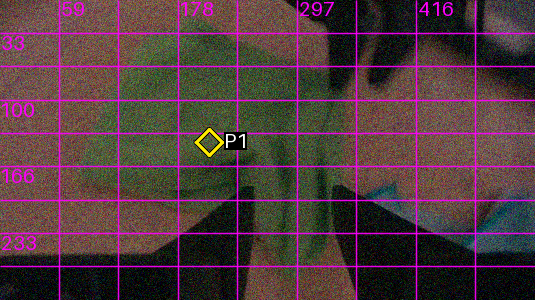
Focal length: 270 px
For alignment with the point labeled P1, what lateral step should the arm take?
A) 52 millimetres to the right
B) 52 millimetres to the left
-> B
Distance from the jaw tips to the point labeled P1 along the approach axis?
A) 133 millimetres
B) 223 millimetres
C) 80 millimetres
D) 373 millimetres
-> C
